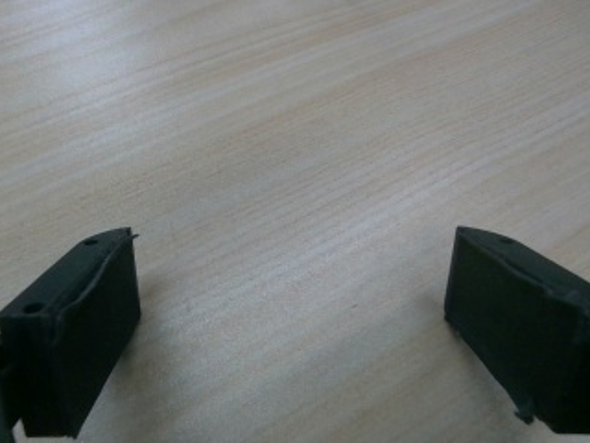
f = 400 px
distance from pixel [96, 419] to pixel [358, 61]? [millimeters] Tell me briefly.

Close to 143mm.

what depth is pixel [96, 419] at
[millimeters] Tell me briefly.

About 89mm.

So how far is pixel [229, 405] from pixel [220, 41]? [millimeters] Tell me briefly.

Somewhere around 129mm.

Of pixel [229, 405] and pixel [445, 17], is the latter farther from the camera?

Yes

Pixel [78, 211] and pixel [358, 61]: which of them is farther from the lens? Answer in a sentence.

Pixel [358, 61] lies farther out.

Camera-to-pixel [273, 233] range? [millimeters] Tell me briefly.

Somewhere near 116mm.

Depth to pixel [220, 41], please. [millimeters] Tell me briefly.

About 154mm.

